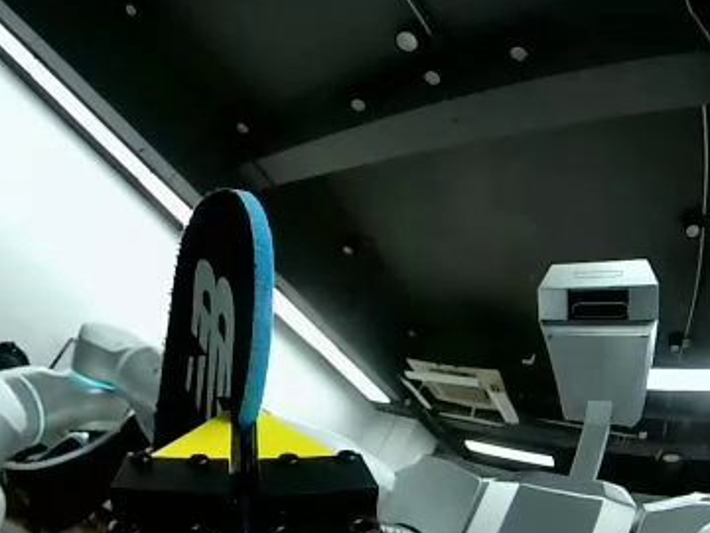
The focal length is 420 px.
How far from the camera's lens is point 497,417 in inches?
150.60

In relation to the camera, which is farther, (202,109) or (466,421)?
(466,421)

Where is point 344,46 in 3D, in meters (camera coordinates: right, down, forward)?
(-0.005, -1.277, 2.212)

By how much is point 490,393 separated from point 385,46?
2864 mm

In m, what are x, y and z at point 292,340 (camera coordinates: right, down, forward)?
(-0.597, 0.730, 4.039)

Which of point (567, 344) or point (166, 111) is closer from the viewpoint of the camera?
point (567, 344)

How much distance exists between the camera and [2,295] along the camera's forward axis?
2.07 meters

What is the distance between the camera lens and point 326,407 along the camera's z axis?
4396 mm

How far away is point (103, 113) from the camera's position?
2341mm

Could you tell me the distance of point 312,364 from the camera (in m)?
4.24

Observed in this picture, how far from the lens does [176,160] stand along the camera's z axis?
2.83m

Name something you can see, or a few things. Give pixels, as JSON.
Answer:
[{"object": "insole", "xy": [223, 304]}]

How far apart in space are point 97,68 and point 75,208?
1.06 metres

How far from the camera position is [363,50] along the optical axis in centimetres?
218.2

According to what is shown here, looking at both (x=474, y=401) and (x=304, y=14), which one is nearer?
(x=304, y=14)

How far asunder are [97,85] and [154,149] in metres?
0.65

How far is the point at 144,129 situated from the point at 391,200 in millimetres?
1929

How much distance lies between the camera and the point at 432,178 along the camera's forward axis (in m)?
2.82
